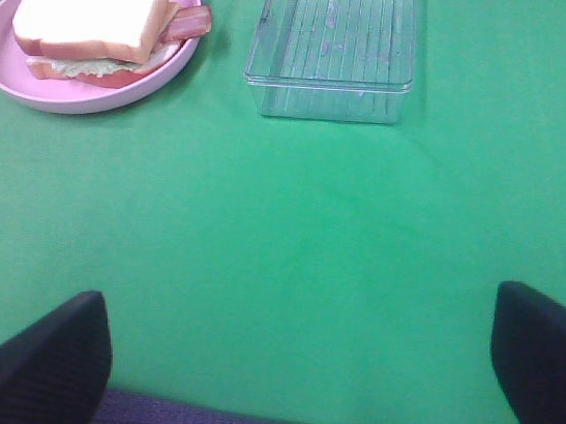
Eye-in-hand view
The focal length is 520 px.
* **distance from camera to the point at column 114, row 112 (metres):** 0.444
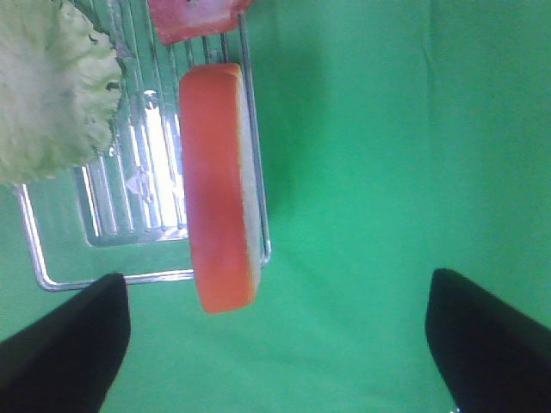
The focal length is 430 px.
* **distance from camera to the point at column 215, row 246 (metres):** 0.143
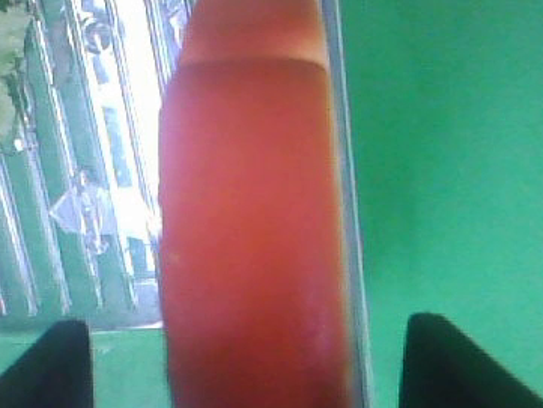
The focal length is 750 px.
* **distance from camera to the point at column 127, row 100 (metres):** 0.211
